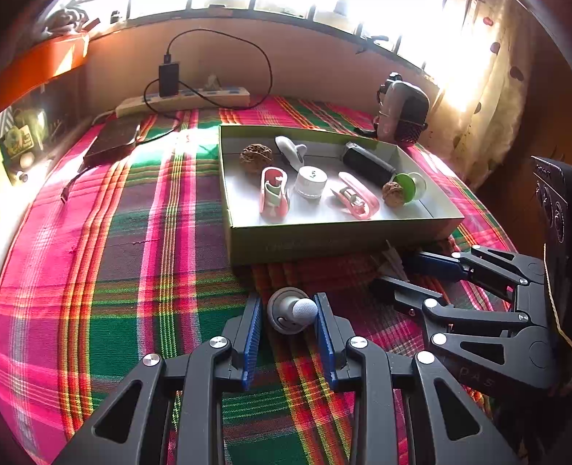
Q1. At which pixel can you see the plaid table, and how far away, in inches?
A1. [140, 250], 5.3 inches

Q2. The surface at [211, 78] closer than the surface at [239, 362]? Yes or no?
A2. no

